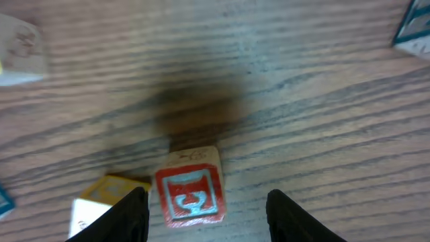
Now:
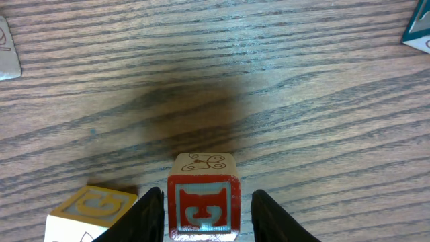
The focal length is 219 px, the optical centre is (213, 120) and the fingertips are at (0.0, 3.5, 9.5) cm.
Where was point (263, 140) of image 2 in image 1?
[265, 135]
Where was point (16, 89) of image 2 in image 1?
[45, 89]
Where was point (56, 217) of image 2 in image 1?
[84, 200]
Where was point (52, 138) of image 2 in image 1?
[76, 132]
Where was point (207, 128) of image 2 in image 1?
[215, 124]
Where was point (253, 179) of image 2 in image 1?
[256, 170]
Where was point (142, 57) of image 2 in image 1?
[156, 60]
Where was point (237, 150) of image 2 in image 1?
[241, 144]
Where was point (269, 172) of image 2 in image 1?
[270, 164]
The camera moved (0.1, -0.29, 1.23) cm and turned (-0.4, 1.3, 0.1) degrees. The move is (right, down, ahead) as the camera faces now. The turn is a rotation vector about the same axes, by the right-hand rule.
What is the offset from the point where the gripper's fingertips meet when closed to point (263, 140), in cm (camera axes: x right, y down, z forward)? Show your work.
In image 1: (265, 135)
Lens distortion: small
With the camera's turn undone = (265, 135) rotated by (0.4, -1.3, -0.1) degrees = (260, 133)
Shift in y = 133 - 140 = -7 px, too small to triangulate
Estimated depth ≈ 11.7 cm
Right of the camera = (x - centre x) · depth / focal length = (263 - 213) · 11.7 / 219 = 2.7 cm
Down from the camera = (y - centre y) · depth / focal length = (140 - 120) · 11.7 / 219 = 1.1 cm
From the fingertips = (right, down, depth) - fingertips = (2.7, 1.1, 11.7) - (0.0, 3.5, 9.5) = (2.7, -2.4, 2.2) cm
Would the fingertips close on that exact spot? no
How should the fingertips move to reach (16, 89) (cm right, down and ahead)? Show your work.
In image 1: (45, 89)
Lens distortion: small
With the camera's turn undone = (45, 89) rotated by (0.4, -1.3, -0.1) degrees = (37, 87)
Shift in x = 37 - 16 = 21 px
Pixels from centre = 37 - 213 = -176 px
Depth = (focal length · move right - pixels from centre · move ahead) / shift = (219 · 0.1 - (-176) · 1.23) / 21 = (21.9 - (-216.48)) / 21 = 238.38 / 21 = 11.4 cm
Right of the camera = (x - centre x) · depth / focal length = (16 - 213) · 11.4 / 219 = -10.3 cm
Down from the camera = (y - centre y) · depth / focal length = (89 - 120) · 11.4 / 219 = -1.6 cm
From the fingertips = (right, down, depth) - fingertips = (-10.3, -1.6, 11.4) - (0.0, 3.5, 9.5) = (-10.3, -5.1, 1.9) cm
Would the fingertips close on that exact spot? no
